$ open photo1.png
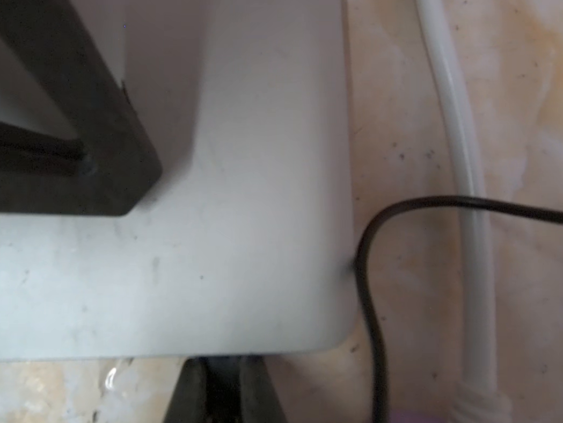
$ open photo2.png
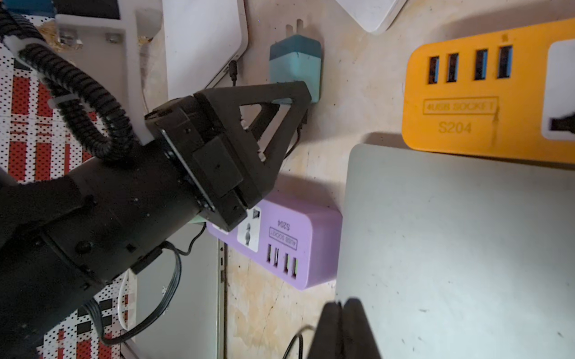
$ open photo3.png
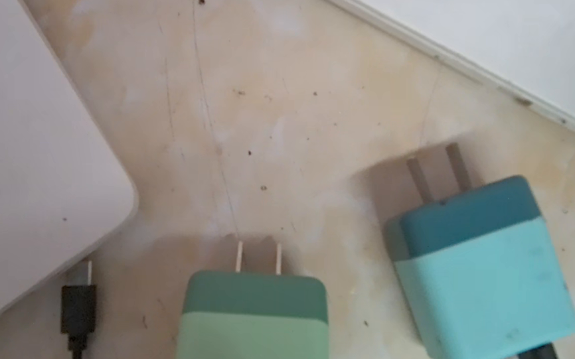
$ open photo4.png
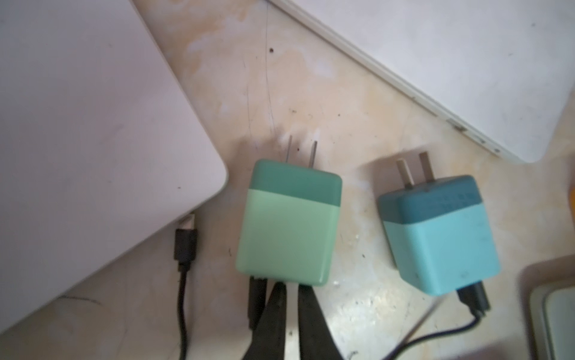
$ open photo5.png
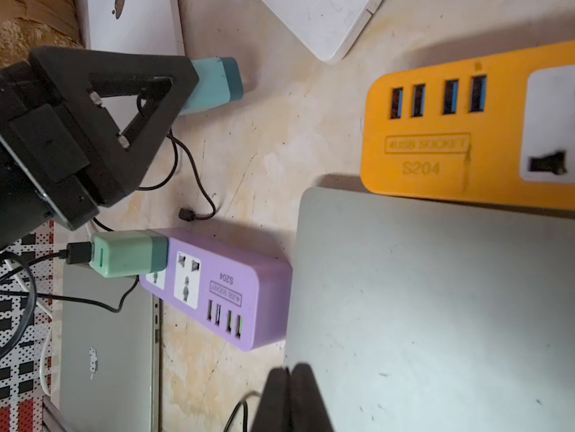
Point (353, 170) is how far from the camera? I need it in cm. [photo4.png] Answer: 11.7
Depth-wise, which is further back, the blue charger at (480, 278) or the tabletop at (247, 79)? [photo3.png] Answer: tabletop
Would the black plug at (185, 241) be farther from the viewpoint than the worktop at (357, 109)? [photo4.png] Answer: No
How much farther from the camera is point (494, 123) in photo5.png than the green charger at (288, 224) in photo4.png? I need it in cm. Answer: 3.6
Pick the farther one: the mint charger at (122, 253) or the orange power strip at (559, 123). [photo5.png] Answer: mint charger
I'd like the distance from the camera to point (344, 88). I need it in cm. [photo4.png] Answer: 12.0
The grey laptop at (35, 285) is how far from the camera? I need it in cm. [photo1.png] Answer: 8.3
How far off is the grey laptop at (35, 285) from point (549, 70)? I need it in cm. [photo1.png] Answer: 16.6
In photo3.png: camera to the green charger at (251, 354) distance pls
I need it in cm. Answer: 11.5
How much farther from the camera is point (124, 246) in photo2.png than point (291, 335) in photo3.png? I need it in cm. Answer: 5.6
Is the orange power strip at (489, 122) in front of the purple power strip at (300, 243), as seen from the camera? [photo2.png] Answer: Yes
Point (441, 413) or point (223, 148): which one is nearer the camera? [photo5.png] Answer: point (441, 413)
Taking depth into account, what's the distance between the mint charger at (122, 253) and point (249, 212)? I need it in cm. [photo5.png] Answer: 9.6
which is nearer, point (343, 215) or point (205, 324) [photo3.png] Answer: point (205, 324)
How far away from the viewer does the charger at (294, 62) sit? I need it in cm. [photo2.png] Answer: 22.1
